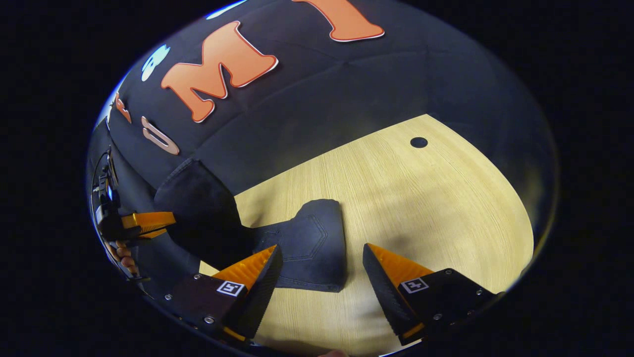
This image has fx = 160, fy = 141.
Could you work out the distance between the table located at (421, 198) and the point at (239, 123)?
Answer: It's about 53.9 cm.
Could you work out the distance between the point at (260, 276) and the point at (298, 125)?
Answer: It's about 45.8 cm.
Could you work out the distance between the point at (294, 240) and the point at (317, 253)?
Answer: It's about 6.3 cm.
